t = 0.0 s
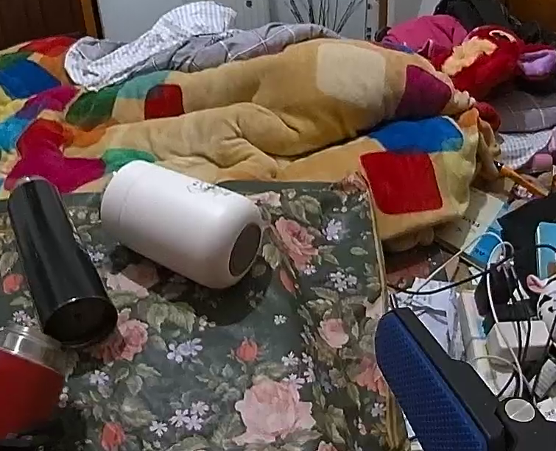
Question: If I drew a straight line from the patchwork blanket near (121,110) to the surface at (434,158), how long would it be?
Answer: Approx. 574 mm

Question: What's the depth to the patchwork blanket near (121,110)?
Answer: Approx. 816 mm

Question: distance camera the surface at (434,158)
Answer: Approx. 678 mm

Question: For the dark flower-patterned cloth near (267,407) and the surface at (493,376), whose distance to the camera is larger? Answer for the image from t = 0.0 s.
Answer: The surface at (493,376)

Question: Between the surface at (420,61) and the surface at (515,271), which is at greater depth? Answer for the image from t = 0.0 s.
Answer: The surface at (420,61)

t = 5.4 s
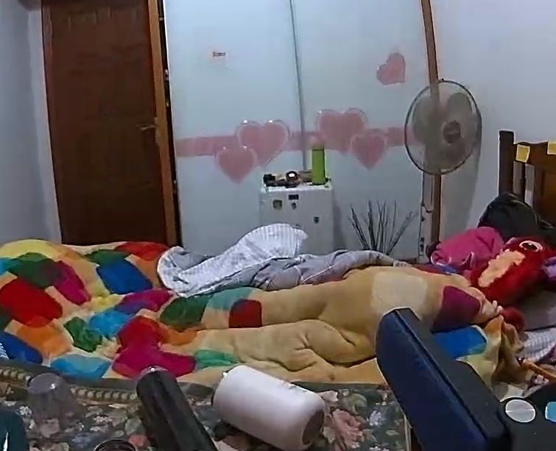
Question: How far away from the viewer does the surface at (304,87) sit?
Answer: Approx. 2319 mm

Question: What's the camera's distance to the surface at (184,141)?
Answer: Approx. 2340 mm

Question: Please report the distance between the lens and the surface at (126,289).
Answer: Approx. 1234 mm

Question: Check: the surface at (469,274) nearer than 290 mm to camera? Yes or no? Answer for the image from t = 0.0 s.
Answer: No

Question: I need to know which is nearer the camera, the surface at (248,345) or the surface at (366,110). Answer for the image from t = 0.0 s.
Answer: The surface at (248,345)

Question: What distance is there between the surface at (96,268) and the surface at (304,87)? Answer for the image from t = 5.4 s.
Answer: Approx. 1536 mm

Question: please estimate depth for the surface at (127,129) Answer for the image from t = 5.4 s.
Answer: Approx. 2848 mm

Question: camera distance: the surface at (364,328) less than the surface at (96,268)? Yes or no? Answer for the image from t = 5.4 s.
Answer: Yes

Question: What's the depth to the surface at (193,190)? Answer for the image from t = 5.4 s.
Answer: Approx. 2403 mm

